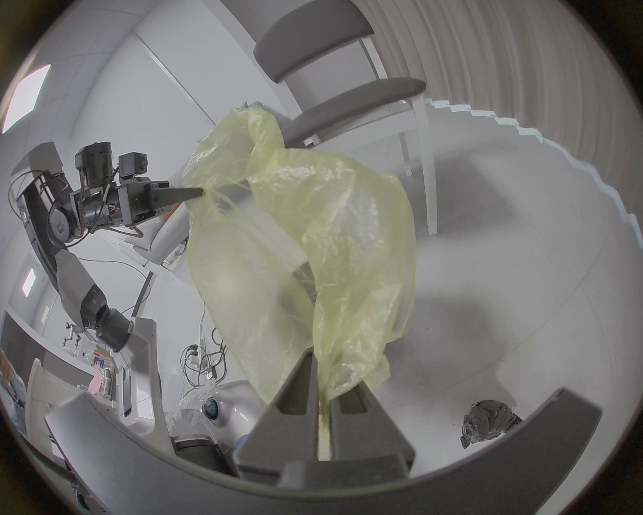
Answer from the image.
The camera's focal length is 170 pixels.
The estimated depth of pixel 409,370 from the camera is 34.8 centimetres.
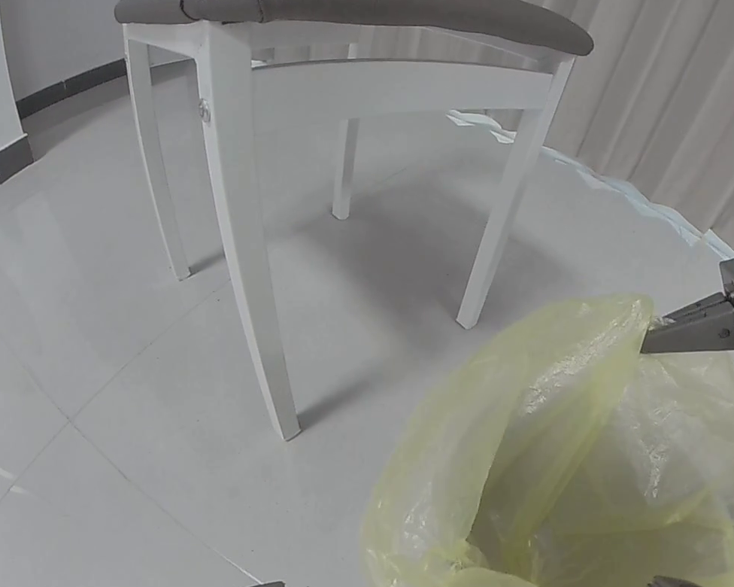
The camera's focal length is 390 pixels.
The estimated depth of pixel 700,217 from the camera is 105.5 centimetres.
